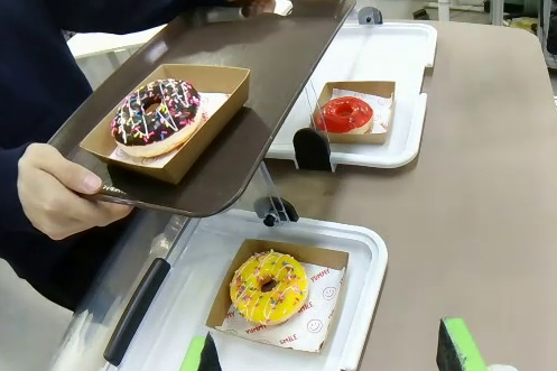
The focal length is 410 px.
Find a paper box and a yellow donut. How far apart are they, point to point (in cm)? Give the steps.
Paper box: pixel (304, 332), depth ≈ 45.1 cm
Yellow donut: pixel (269, 285), depth ≈ 47.6 cm
Gap in the image plane ≈ 6.6 cm
Depth gap = 47.6 - 45.1 = 2.5 cm
Straight-line distance = sqrt(gap in the image plane^2 + depth gap^2) = sqrt(6.6^2 + 2.5^2) = 7.1 cm
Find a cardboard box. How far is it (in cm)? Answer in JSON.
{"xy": [224, 80], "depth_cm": 39.7}
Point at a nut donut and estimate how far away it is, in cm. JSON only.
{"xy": [163, 113], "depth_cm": 34.6}
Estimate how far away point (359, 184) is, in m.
0.591
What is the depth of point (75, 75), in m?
0.568
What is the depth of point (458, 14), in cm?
258.6
